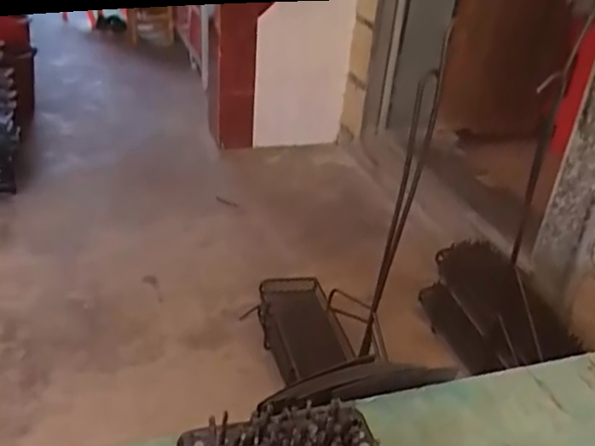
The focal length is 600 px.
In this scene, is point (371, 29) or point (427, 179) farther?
point (371, 29)

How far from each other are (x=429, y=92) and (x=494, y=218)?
98.9cm

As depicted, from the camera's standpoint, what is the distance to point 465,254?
160.6 centimetres

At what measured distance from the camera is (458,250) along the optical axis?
5.377 ft

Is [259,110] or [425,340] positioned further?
[259,110]

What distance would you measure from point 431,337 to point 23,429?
0.982 meters

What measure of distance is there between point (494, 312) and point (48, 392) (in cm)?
102.8

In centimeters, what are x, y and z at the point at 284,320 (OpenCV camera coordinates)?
(-3.4, 24.9, 153.2)

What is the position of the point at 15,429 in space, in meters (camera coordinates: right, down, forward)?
(-0.611, 0.448, 1.304)

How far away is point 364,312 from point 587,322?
518 millimetres

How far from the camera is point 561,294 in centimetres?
144.9

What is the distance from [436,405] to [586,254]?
95.5 centimetres

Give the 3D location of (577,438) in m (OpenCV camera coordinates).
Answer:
(0.279, 0.215, 0.599)

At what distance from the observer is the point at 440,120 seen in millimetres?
2542

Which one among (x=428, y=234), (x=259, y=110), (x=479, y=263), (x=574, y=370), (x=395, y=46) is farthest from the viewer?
(x=259, y=110)

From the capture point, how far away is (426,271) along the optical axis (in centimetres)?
170.0

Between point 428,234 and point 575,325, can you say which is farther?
point 428,234

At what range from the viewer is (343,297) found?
1.494 meters

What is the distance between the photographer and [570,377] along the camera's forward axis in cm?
66.6

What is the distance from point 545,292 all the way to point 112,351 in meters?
1.075

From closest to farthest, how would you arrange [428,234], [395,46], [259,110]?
1. [428,234]
2. [395,46]
3. [259,110]

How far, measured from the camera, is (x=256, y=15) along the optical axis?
2441mm

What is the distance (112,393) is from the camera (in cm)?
142.3
